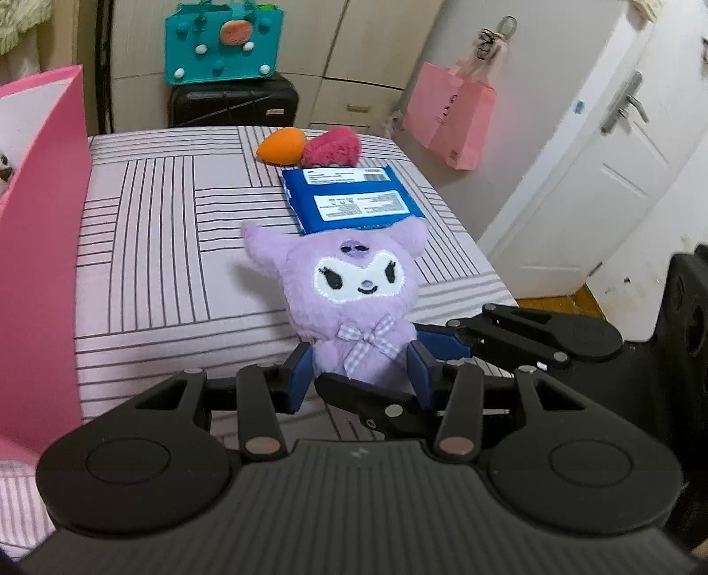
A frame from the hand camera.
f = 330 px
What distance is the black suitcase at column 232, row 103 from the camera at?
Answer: about 72.4 centimeters
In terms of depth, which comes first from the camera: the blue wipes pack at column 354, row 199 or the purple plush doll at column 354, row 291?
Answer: the purple plush doll
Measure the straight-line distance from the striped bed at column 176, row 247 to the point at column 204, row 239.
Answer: about 2.4 centimeters
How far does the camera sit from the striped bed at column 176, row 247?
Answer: about 22.3 centimeters
